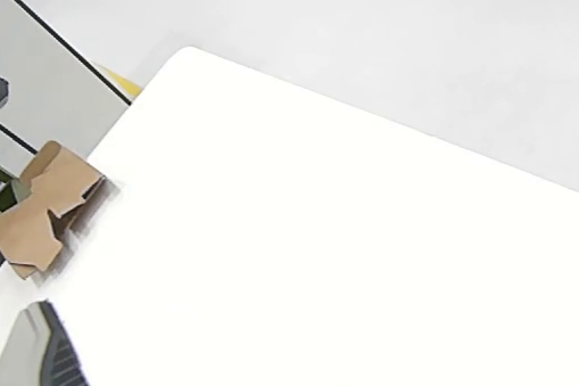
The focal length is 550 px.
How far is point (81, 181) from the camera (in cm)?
64.5
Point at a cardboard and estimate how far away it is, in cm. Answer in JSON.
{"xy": [60, 181], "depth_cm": 66.0}
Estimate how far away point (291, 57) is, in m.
1.788
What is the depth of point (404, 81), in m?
1.453
